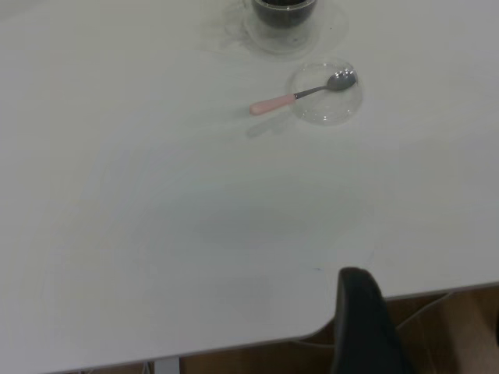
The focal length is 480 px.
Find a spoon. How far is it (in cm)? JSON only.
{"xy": [344, 79], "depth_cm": 56.3}
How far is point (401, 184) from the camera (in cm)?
50.8
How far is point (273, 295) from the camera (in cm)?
46.0
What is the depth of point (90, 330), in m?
0.450
